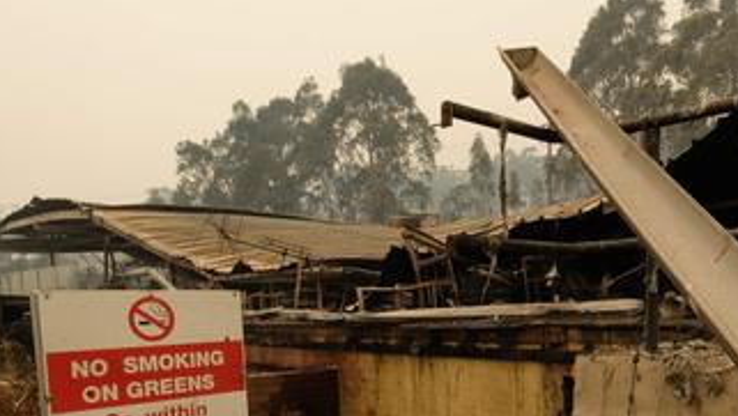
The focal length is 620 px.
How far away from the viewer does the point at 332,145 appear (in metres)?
51.3

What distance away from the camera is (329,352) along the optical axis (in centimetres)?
623

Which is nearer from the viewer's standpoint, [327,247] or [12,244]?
[327,247]

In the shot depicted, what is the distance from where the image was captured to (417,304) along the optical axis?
938 centimetres

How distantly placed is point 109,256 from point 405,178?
1253 inches

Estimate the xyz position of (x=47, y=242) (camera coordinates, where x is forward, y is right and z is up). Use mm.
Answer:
(19704, -8659, -1124)

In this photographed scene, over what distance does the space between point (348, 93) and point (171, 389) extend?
48.9 m

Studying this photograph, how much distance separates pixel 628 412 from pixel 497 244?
1.29 m

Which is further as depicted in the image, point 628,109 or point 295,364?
point 628,109

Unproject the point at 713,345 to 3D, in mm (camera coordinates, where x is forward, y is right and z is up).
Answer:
(2656, 1629, -643)

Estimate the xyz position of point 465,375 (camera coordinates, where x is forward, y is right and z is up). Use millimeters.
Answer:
(4678, 748, -1297)

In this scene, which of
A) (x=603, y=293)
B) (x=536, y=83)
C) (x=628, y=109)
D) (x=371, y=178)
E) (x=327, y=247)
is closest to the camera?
(x=536, y=83)

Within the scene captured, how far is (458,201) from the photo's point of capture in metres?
55.1

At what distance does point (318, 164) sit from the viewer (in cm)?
5144

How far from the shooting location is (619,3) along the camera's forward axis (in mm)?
41486

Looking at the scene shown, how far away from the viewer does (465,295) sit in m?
8.49

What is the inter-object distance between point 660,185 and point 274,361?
629 centimetres

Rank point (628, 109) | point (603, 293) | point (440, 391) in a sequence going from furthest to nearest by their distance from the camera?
point (628, 109) → point (603, 293) → point (440, 391)

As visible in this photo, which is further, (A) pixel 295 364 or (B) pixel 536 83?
(A) pixel 295 364

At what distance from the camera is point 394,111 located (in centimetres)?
4911

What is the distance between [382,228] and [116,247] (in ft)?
26.2

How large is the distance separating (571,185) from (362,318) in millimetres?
43350

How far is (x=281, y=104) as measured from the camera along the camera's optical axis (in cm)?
5976
